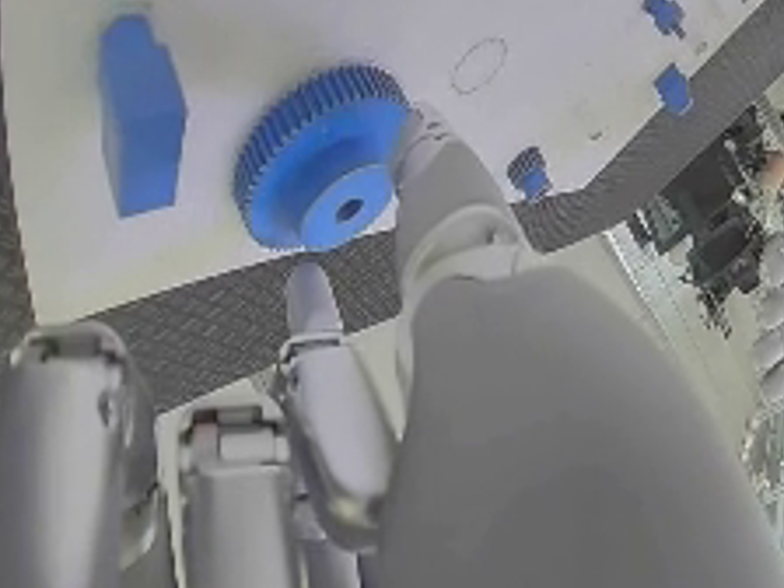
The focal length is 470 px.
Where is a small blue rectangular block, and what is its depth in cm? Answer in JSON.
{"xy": [141, 110], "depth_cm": 6.6}
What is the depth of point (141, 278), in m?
0.14
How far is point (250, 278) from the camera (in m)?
0.19
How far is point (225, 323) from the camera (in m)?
0.21
